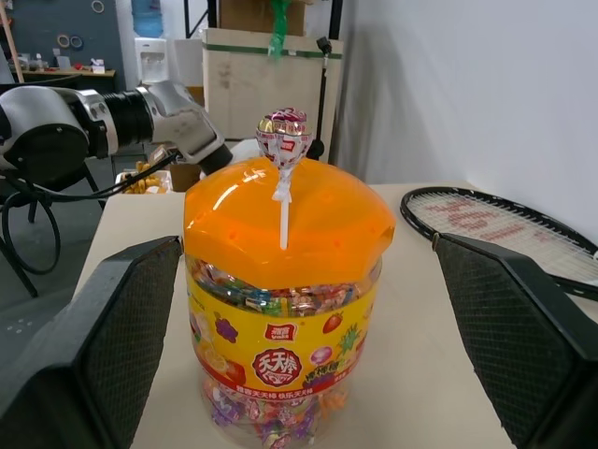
### How far is the orange holed lid at [329, 223] away from the spot at [464, 200]? A rough figure will do.
65 cm

### which of the spot at [263, 53] and the orange holed lid at [329, 223] does the camera see from farther away
The spot at [263, 53]

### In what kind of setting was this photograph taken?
The photograph was taken indoors, in what looks like a workshop or laboratory space with a pale tabletop.

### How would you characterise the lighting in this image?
The scene is evenly and adequately lit, with some bright reflections on shiny surfaces.

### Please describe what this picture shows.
The picture shows a clear jar of wrapped sweets with an orange lid and a lollipop on top, standing between two dark gripper fingers, with a racket to the right and a robotic arm to the left.

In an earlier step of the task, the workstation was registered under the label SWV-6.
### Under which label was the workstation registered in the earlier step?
The workstation was registered under the label SWV-6.

